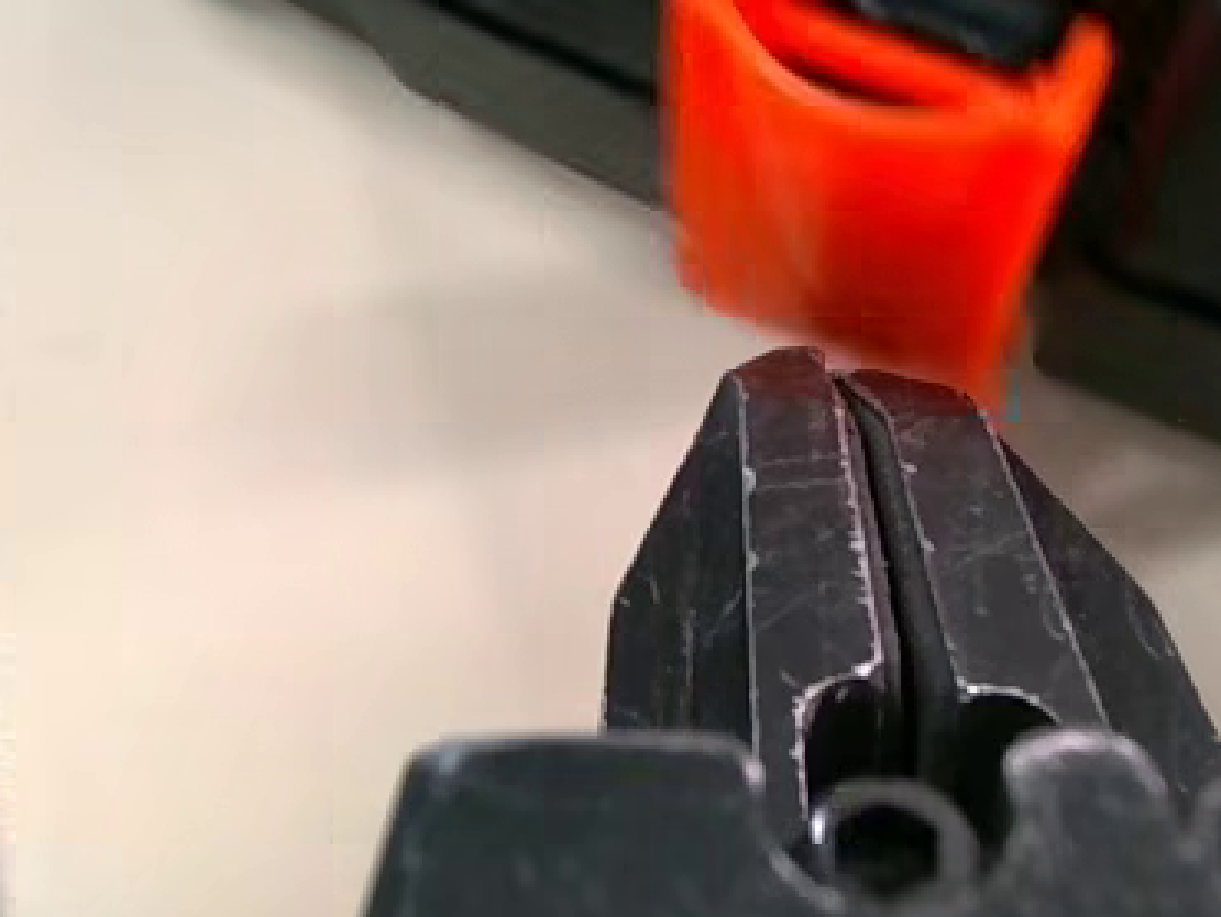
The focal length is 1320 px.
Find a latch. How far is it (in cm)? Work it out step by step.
Location: (872, 173)
Endpoints: (663, 85), (1057, 217)
Apparent size = sqrt((1057 - 663)^2 + (217 - 85)^2) = 416 px
Physical size ≈ 3.1 cm
Depth = focal length * physical size / apparent size = 1320 * 3.1 / 416 = 9.8 cm
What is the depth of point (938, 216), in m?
0.093
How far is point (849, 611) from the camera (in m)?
0.065
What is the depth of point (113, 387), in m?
0.136
